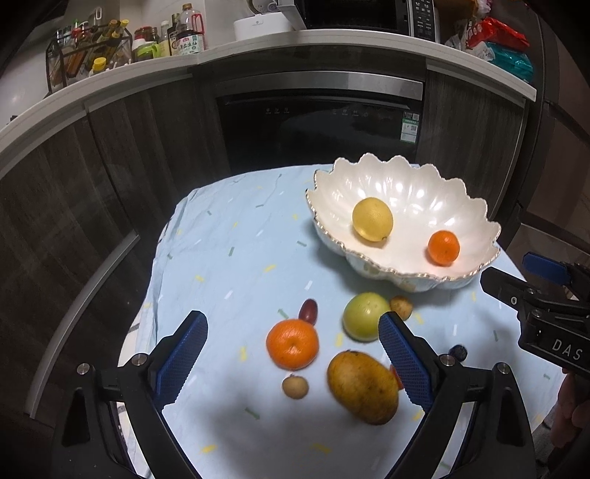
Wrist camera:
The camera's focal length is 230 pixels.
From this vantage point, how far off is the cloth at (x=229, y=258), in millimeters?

The cloth at (x=229, y=258) sits about 295 mm away.

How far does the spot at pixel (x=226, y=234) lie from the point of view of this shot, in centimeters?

33.1 cm or so.

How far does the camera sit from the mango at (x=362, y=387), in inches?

It's roughly 5.7 in from the lens.

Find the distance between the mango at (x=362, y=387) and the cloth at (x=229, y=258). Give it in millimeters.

Best guess: 225 mm.

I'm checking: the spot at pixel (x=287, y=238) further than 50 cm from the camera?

No.

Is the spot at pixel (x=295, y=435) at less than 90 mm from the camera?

No.

